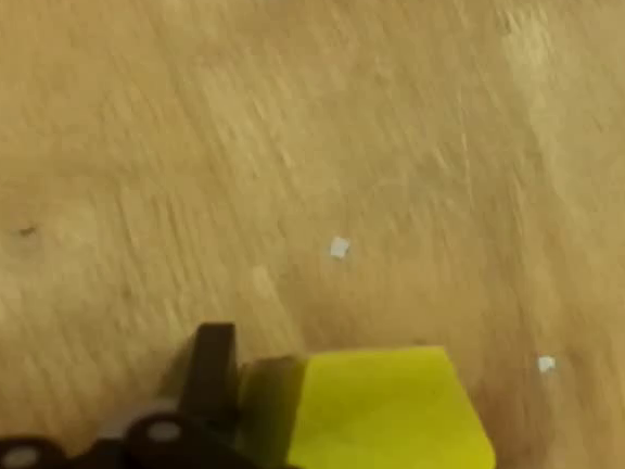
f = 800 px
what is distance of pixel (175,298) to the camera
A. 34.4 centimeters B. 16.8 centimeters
B.
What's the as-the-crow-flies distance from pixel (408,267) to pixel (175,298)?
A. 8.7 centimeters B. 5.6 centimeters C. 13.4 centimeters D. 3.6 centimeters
B.
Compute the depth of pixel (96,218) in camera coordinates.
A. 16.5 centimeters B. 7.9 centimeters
A.
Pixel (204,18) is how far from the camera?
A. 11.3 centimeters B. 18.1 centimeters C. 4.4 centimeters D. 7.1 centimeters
B.
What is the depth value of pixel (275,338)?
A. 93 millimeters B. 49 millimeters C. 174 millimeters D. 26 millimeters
C.
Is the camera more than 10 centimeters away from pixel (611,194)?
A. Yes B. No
A.
